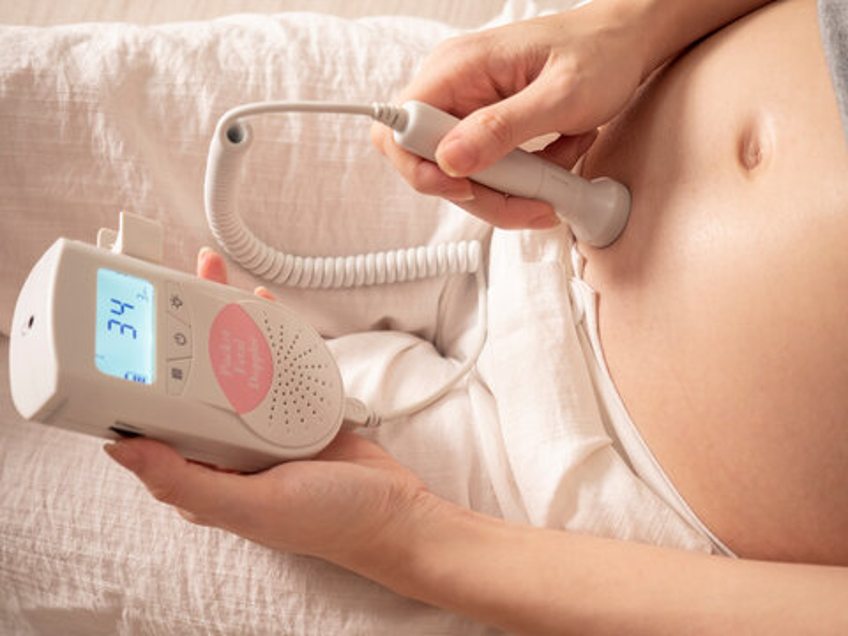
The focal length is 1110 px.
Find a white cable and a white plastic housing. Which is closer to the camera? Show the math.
White cable: at (331, 265), depth ≈ 50.7 cm
White plastic housing: at (198, 366), depth ≈ 40.0 cm
Comparison: 40.0 < 50.7
Closer to the camera: white plastic housing
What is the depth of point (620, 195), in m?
0.462
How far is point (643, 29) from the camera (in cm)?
46.5
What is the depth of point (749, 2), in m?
0.474
